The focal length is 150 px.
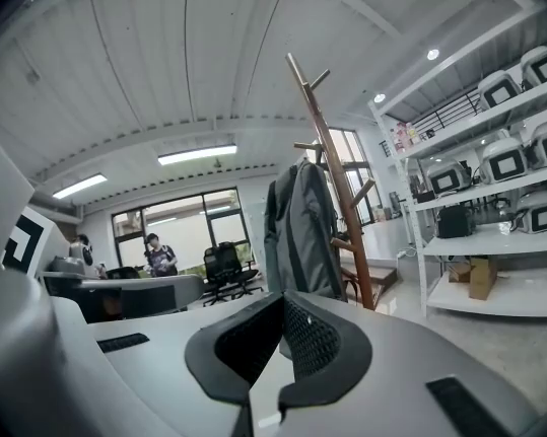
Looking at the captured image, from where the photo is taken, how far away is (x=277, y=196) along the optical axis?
0.293 metres

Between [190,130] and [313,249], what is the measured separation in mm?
2321

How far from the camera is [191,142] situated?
2.226 meters

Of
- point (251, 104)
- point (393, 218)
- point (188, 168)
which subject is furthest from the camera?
point (393, 218)

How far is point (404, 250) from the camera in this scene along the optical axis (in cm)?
179.1

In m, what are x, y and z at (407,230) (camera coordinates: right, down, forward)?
(2.117, 0.194, 1.935)

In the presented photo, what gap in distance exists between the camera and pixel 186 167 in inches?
115.99

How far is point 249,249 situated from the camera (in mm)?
3957

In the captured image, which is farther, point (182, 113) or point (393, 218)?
point (393, 218)

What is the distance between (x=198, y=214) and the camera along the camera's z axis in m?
3.686

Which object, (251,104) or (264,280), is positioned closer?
(251,104)

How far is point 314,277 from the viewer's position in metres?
0.233

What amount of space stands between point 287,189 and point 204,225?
3842 mm

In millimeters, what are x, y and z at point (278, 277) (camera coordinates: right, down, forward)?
(9, 108, 270)

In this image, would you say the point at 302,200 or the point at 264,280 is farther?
the point at 264,280

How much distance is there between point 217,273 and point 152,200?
2471 mm

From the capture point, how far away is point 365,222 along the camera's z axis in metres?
5.138

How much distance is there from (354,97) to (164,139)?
260.3 cm

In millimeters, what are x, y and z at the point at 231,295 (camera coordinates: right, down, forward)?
(-810, 1478, 2729)

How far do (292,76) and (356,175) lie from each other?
4.907 meters

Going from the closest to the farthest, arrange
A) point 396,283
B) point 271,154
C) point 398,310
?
point 398,310
point 396,283
point 271,154

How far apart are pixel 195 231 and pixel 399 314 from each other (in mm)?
4105

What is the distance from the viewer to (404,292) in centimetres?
132.6
